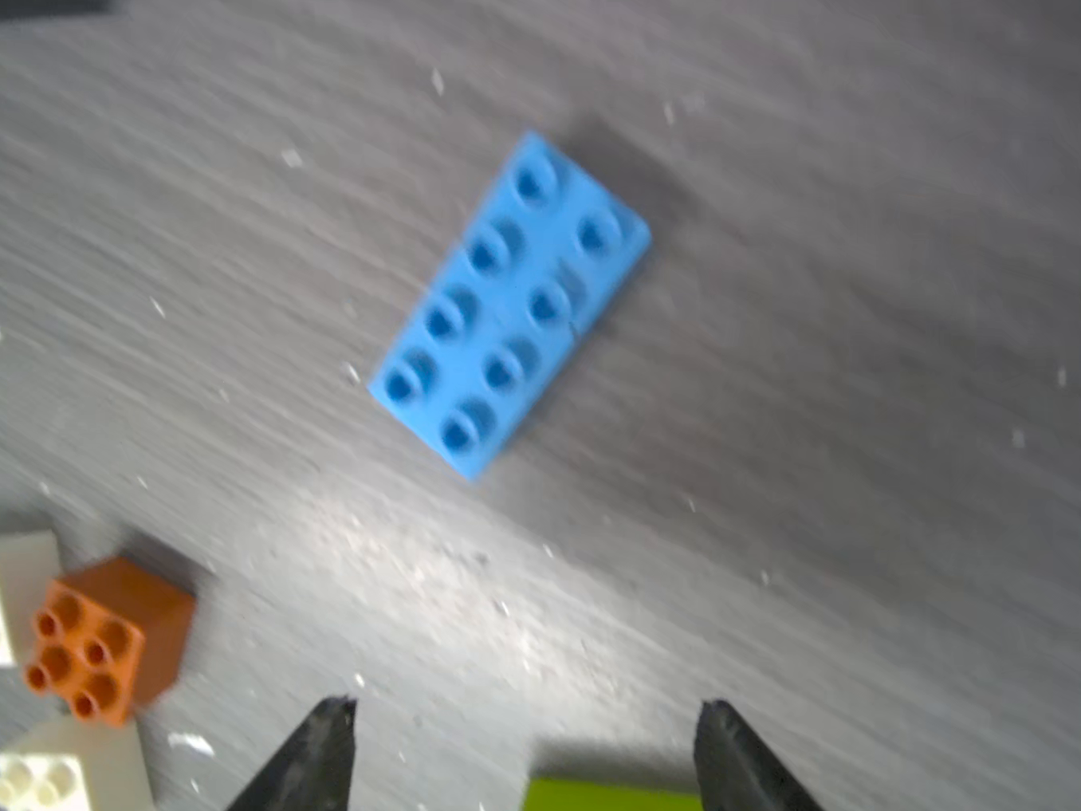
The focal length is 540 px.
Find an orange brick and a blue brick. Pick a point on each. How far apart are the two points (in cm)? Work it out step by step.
Orange brick: at (114, 620), depth ≈ 14.7 cm
Blue brick: at (539, 265), depth ≈ 11.1 cm
Offset in the image plane ≈ 14.3 cm
Depth offset = 14.7 − 11.1 = 3.6 cm
Distance = √(offset in the image plane² + depth offset²) = √(14.3² + 3.6²) = 14.7 cm
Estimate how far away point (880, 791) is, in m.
0.131
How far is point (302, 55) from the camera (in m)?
0.134
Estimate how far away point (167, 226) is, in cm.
14.8
